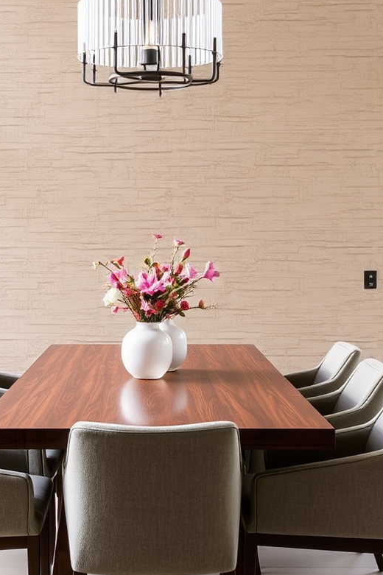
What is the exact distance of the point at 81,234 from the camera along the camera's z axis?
5460mm

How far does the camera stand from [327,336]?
18.2ft

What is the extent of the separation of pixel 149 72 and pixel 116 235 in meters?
2.44

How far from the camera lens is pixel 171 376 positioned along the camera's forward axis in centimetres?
360

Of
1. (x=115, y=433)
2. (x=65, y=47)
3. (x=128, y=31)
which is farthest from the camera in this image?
(x=65, y=47)

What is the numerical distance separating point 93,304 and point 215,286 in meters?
0.79

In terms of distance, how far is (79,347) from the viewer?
4503 millimetres

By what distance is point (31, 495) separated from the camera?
275 centimetres

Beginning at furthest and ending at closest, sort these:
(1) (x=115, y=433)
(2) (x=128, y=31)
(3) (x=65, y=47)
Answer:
(3) (x=65, y=47), (2) (x=128, y=31), (1) (x=115, y=433)

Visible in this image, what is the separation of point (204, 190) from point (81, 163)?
81cm

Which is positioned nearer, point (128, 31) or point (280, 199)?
point (128, 31)

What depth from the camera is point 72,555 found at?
250 cm

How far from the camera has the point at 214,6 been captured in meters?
3.37

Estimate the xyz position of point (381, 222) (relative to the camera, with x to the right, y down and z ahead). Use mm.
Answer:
(1211, -418, 5535)

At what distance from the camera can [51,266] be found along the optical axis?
5.46 m

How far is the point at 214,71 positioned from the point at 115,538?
6.10 feet

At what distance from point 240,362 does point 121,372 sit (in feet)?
1.95

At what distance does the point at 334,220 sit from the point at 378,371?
87.5 inches

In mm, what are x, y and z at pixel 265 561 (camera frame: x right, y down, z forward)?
(299, 1119, 3640)

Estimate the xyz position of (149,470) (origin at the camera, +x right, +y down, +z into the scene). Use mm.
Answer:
(-115, 497, 2374)

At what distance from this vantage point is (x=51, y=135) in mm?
5401

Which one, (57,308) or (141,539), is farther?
(57,308)

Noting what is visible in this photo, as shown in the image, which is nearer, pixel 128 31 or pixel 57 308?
pixel 128 31
